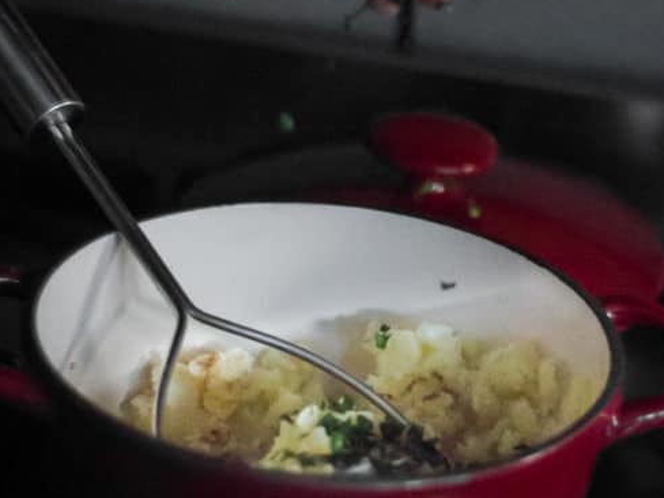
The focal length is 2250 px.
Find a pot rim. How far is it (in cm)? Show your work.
Location: (335, 478)
Endpoints: (45, 372), (617, 388)
Size in pixels = sqrt((617 - 45)**2 + (388 - 372)**2) = 572 px
Physical size ~ 17.3 cm
Distance = focal length * physical size / size in pixels = 2250 * 17.3 / 572 = 68.1 cm
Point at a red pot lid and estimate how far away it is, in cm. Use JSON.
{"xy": [512, 203], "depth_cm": 95.8}
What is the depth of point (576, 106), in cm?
107.8
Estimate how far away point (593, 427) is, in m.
0.717
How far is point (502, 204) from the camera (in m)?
0.954
